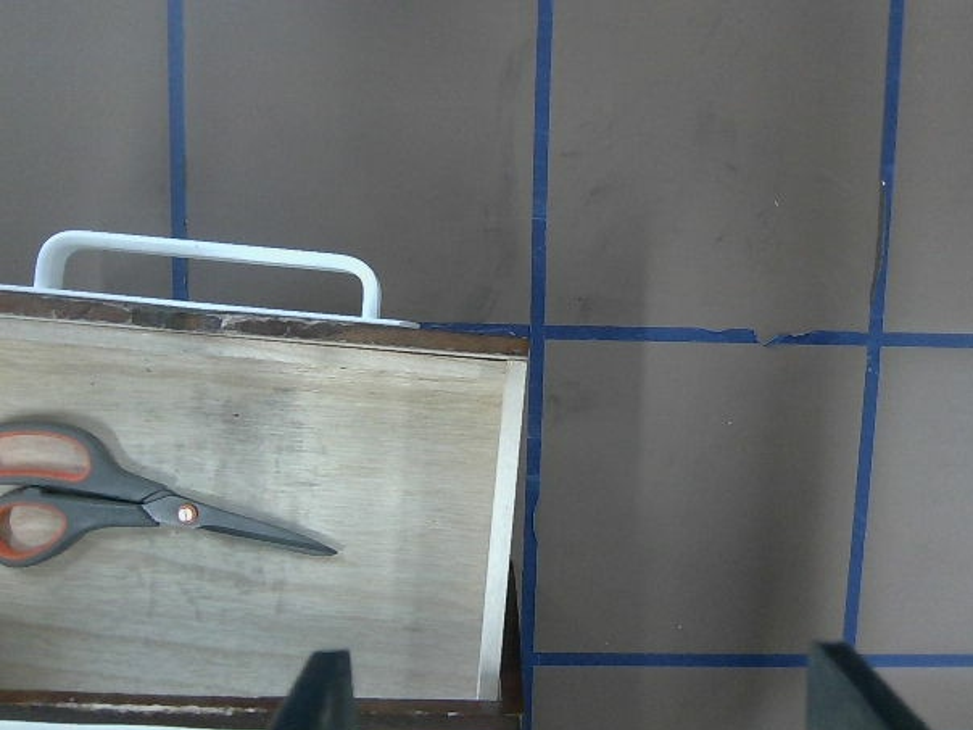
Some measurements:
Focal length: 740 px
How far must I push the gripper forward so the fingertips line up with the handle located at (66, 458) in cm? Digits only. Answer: 23.0
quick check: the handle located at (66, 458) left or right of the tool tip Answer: left
